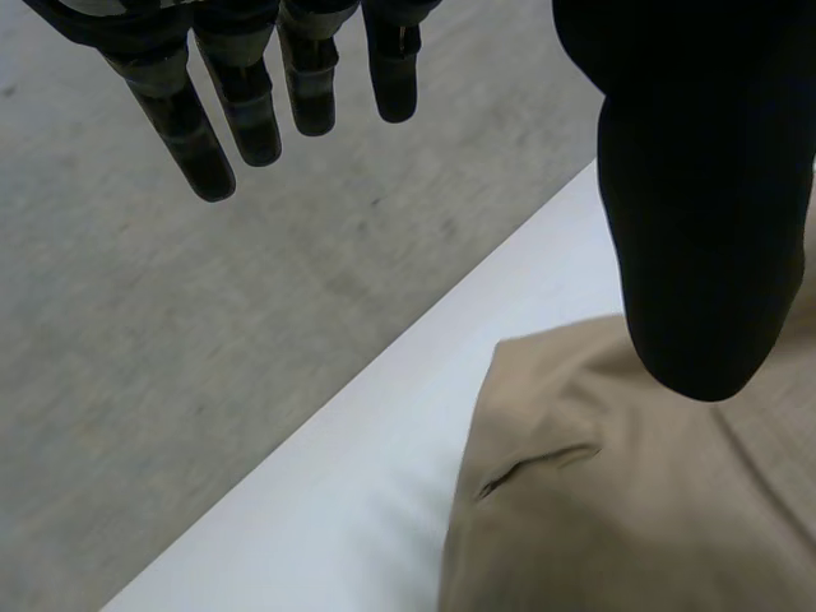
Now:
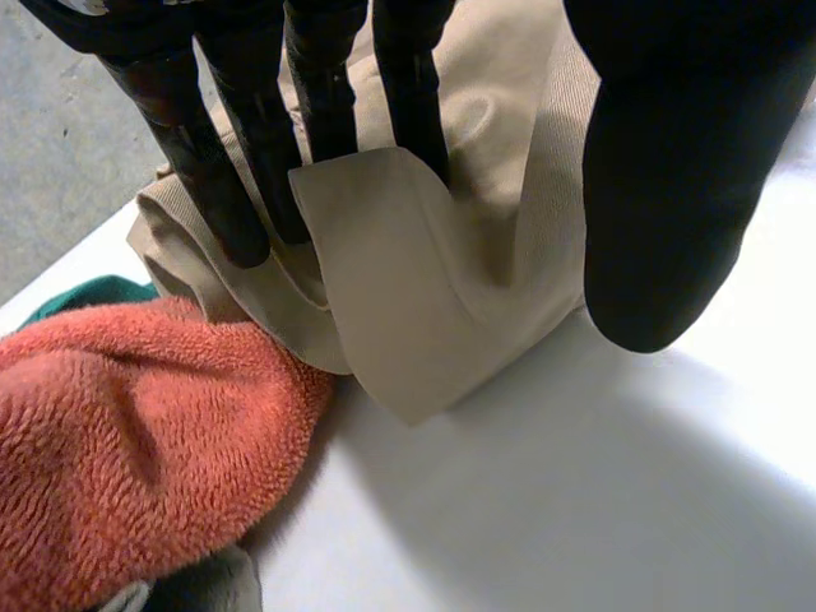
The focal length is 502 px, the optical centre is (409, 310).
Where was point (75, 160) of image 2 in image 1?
[204, 436]
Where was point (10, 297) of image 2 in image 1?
[118, 591]
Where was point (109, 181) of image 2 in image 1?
[232, 454]
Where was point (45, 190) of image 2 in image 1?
[172, 469]
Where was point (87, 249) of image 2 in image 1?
[206, 533]
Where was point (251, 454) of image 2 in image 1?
out of view
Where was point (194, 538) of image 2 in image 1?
out of view
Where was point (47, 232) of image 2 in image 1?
[167, 513]
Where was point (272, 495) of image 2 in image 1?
out of view
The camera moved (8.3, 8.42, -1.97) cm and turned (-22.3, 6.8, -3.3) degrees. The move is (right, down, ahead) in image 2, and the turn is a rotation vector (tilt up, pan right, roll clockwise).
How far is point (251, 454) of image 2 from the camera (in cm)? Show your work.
In image 1: out of view, so can't triangulate
Estimated depth: about 13.9 cm
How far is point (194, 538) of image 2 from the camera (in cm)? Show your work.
In image 1: out of view, so can't triangulate
Estimated depth: about 12.3 cm
